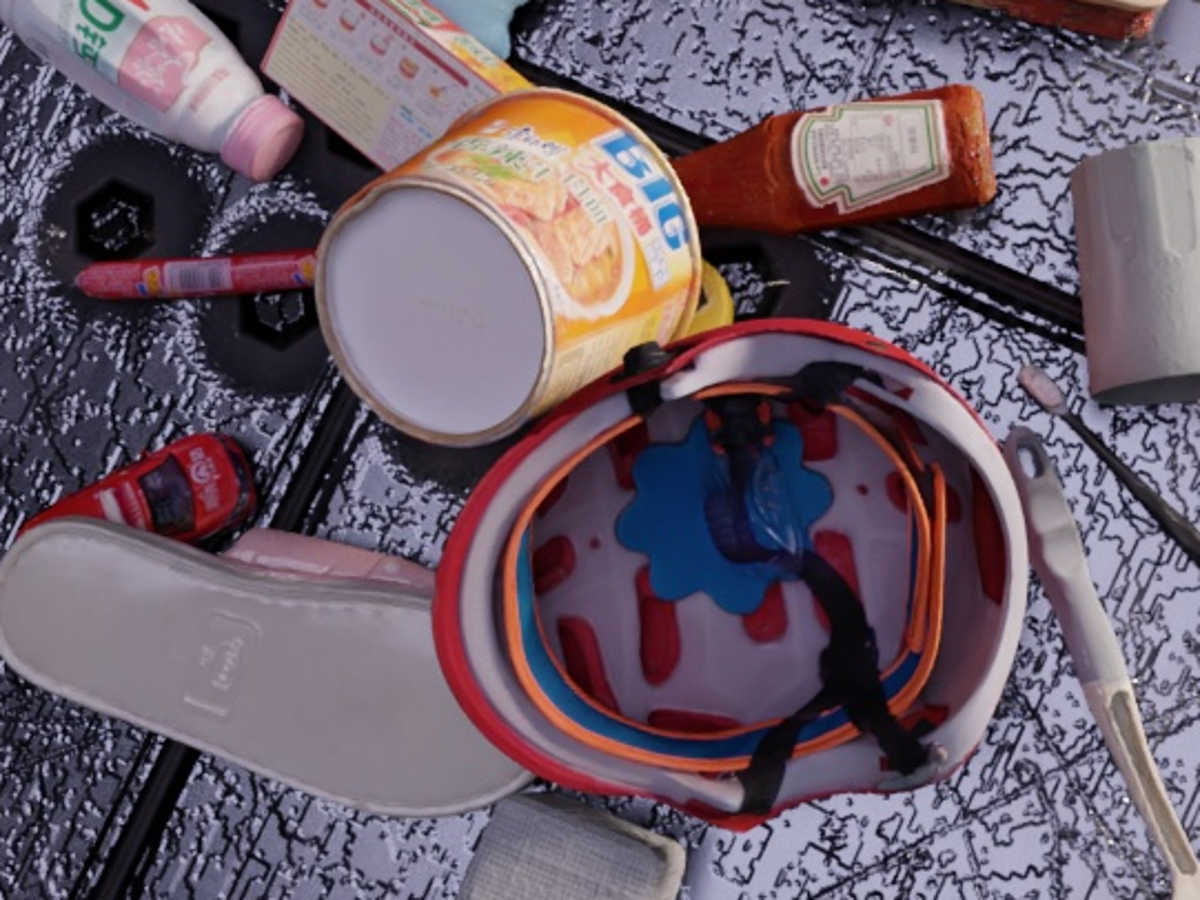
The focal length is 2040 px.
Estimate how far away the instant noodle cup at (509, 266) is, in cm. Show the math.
Opposite edges: (334, 364), (673, 168)
Real size ≈ 17.3 cm
Size in pixels = sqrt((673 - 334)^2 + (364 - 168)^2) = 392 px
Depth = focal length * real size / size in pixels = 2040 * 17.3 / 392 = 90.0 cm
